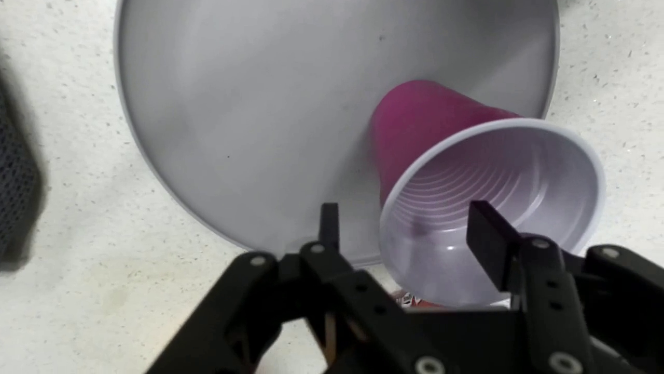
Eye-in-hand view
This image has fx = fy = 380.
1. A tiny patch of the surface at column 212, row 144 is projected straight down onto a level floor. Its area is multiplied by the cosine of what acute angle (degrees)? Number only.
3
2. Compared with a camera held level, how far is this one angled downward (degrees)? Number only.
61
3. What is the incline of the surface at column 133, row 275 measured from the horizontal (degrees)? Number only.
0
